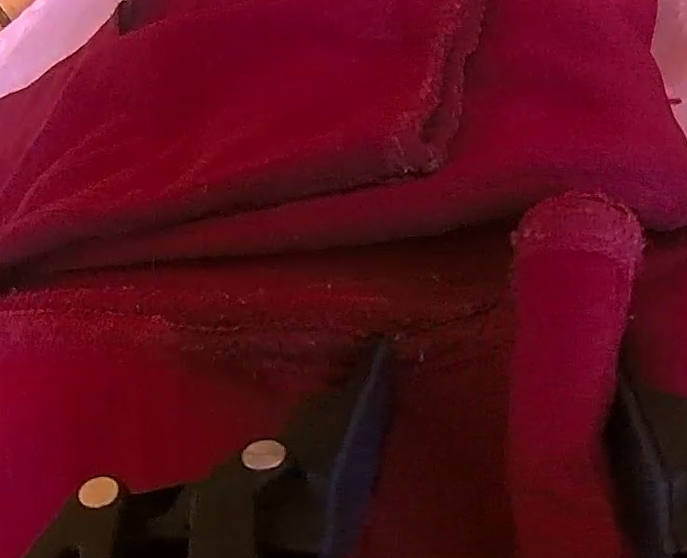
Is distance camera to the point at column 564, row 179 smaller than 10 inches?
Yes
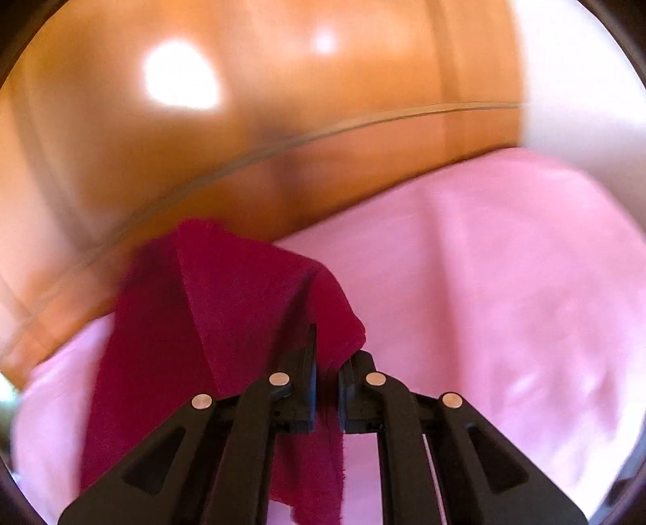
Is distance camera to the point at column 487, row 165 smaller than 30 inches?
Yes
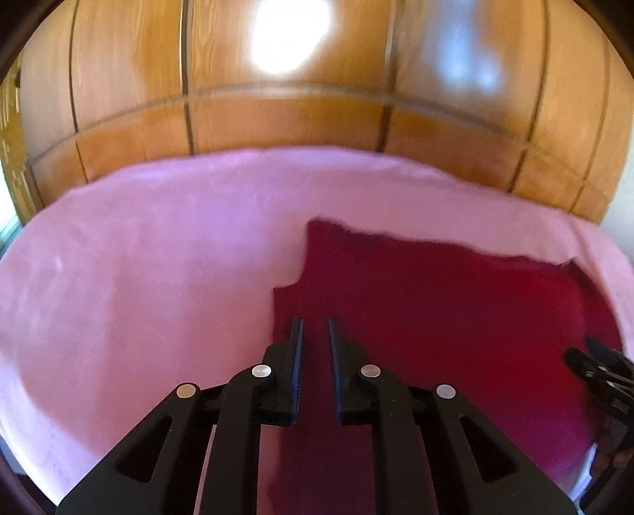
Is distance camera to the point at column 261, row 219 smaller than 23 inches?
Yes
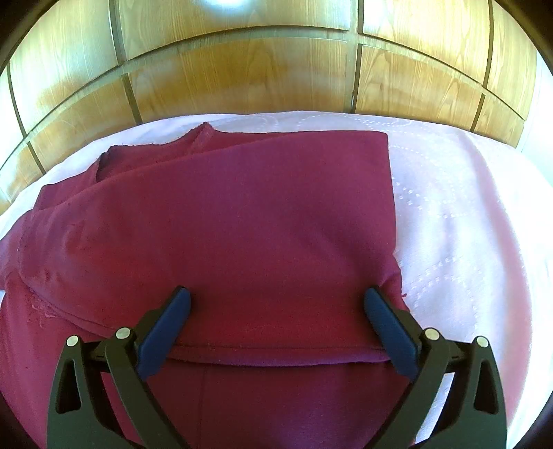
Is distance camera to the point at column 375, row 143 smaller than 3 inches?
No
